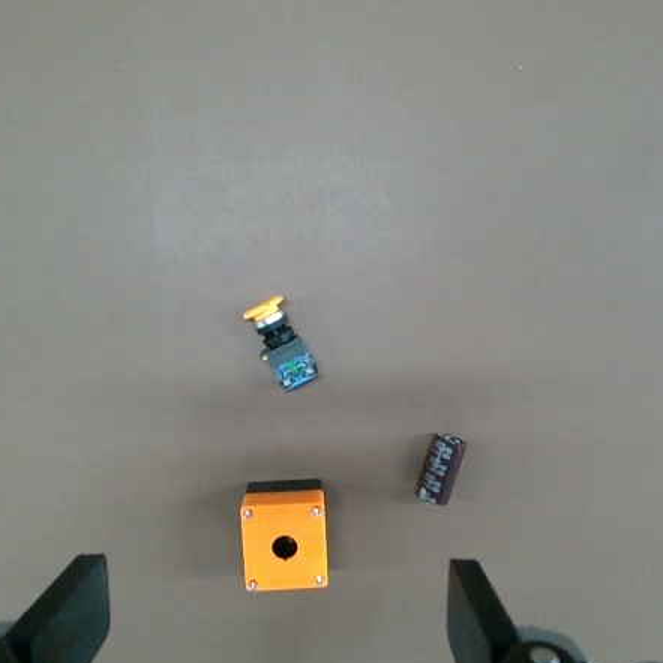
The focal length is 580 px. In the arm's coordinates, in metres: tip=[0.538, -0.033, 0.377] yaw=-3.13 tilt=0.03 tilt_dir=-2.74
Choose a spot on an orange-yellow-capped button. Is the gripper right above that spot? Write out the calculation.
Orange-yellow-capped button: pixel (284, 342)
Spot straight below the gripper: (296, 387)
Error right in the picture ≈ -0.010 m
Error up in the picture ≈ 0.040 m
Picture right, in the arm's axes = (cos(yaw), sin(yaw)) = (cos(-3.13), sin(-3.13)) = (-1.000, -0.012)
Picture up, in the arm's axes = (-sin(yaw), cos(yaw)) = (0.012, -1.000)
Move = error right · picture right + error up · picture up = -0.010 · (-1.000, -0.012) + 0.040 · (0.012, -1.000) = (0.010, -0.040) m
New position = tip + move = (0.538, -0.033) + (0.010, -0.040) = (0.548, -0.073) m
Distance to move = √(0.010² + (-0.040)²) = 0.041 m
Lined up (within 0.02 m)? 0.041 ≥ 0.02, so no
